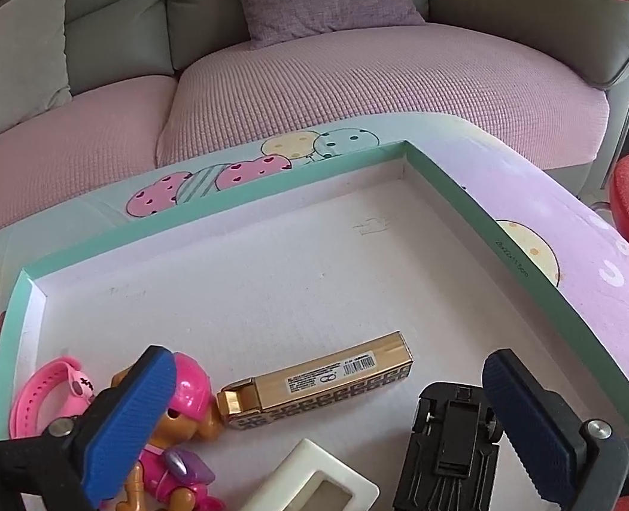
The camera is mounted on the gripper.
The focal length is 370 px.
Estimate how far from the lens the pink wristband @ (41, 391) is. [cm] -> 16.0 cm
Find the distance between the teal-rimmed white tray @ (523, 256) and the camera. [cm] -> 16.1 cm
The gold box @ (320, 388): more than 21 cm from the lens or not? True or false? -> False
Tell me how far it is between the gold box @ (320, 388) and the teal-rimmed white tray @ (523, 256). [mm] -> 115 mm
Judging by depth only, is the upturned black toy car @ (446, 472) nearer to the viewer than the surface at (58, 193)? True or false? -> True
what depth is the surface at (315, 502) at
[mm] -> 119 mm
